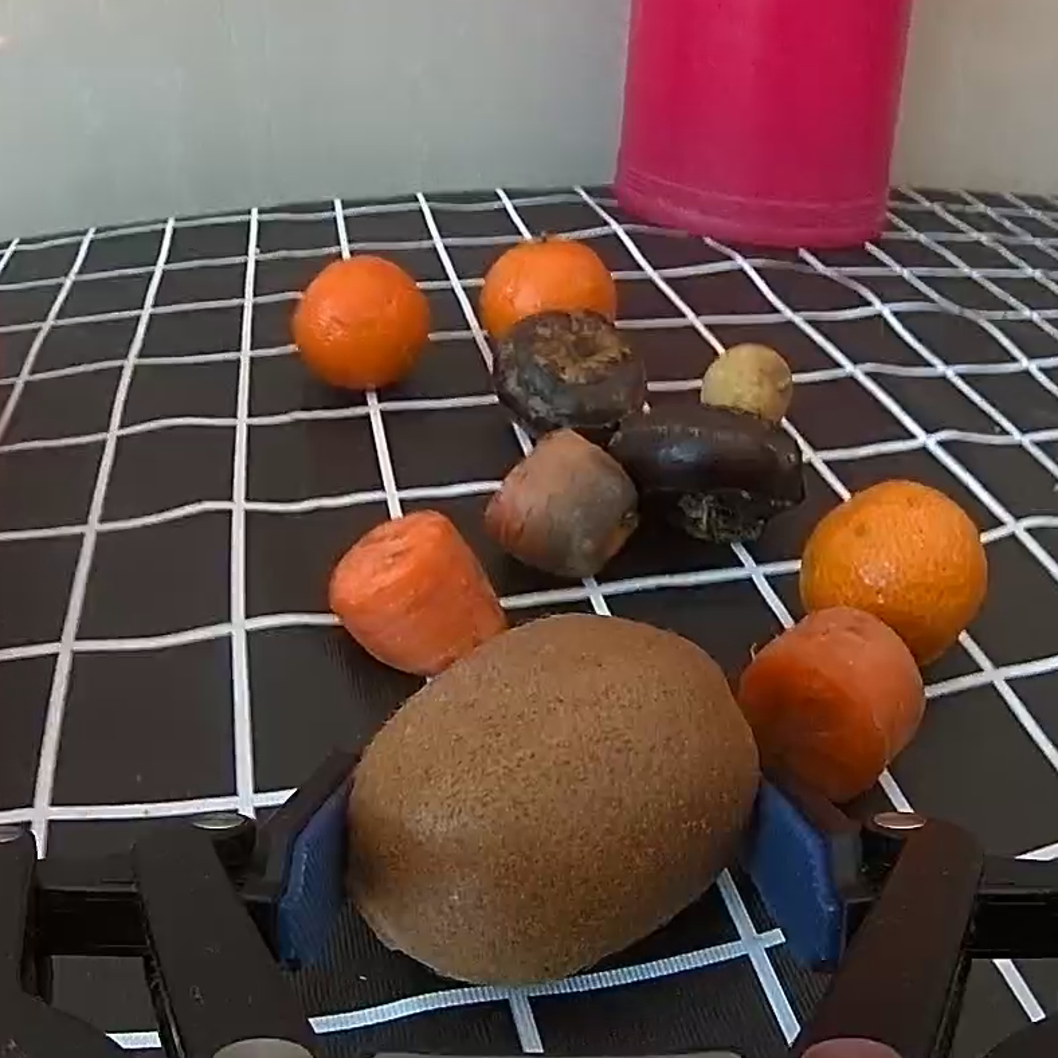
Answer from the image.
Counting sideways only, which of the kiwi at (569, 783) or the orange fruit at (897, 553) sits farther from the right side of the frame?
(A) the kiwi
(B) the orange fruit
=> (A) the kiwi
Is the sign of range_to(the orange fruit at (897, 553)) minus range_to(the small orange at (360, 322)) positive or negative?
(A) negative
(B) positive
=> (A) negative
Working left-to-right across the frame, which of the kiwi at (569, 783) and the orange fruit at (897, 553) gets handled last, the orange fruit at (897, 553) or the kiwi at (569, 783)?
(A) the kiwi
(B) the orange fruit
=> (B) the orange fruit
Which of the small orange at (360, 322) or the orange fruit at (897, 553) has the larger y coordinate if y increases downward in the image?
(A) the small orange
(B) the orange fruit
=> (B) the orange fruit
